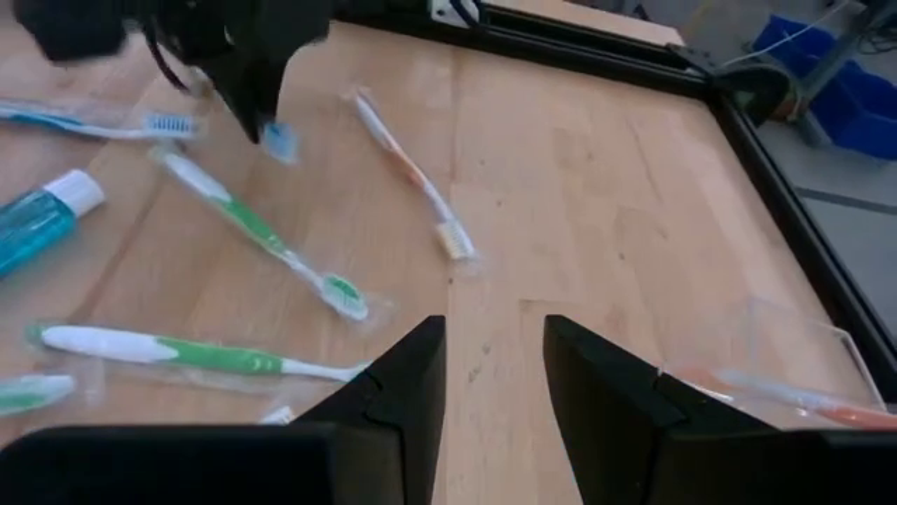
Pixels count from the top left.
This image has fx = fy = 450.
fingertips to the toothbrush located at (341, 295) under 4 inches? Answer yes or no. no
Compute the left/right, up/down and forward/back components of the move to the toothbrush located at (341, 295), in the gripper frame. 2.9 inches left, 2.2 inches down and 5.3 inches forward
